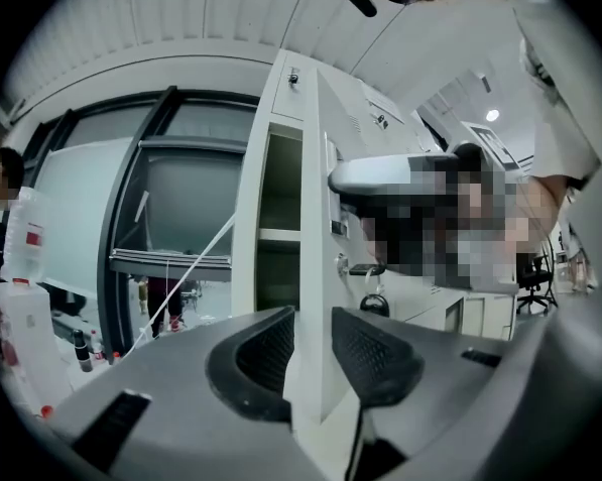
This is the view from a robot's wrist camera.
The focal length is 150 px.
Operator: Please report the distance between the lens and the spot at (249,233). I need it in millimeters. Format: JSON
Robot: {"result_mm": 218}
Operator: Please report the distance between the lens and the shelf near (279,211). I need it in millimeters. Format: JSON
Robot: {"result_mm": 646}
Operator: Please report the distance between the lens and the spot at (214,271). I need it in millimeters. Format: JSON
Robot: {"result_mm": 765}
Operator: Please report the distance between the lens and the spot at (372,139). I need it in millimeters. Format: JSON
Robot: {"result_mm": 354}
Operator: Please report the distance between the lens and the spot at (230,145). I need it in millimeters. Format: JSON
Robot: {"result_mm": 929}
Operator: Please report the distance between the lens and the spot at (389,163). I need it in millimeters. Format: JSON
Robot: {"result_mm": 88}
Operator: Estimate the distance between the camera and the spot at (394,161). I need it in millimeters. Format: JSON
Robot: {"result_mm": 87}
